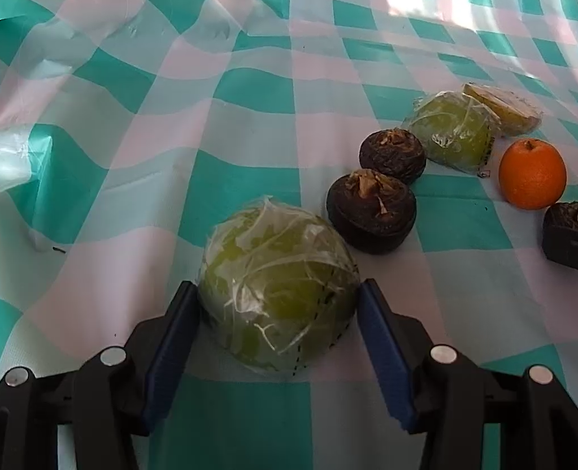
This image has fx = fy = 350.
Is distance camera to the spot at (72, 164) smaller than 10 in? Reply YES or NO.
YES.
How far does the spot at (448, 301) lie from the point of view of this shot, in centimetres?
13.7 cm.
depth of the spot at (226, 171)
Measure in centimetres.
17.5 cm.
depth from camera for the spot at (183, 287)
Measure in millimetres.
110 mm.
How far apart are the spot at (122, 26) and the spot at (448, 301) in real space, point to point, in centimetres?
28.0 cm.
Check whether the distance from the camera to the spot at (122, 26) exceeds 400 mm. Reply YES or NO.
NO.
